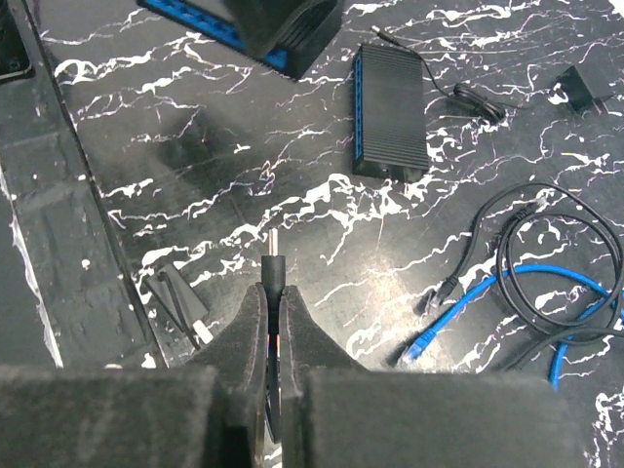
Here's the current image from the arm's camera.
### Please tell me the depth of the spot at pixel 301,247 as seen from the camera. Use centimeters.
Depth: 37.8 cm.

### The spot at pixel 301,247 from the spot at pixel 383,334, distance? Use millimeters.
roughly 104 mm

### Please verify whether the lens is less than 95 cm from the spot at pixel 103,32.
yes

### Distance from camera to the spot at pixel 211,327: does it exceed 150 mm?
yes

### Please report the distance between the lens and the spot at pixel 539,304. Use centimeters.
Its depth is about 41.8 cm.

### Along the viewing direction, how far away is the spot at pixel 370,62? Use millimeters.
433 mm or so.

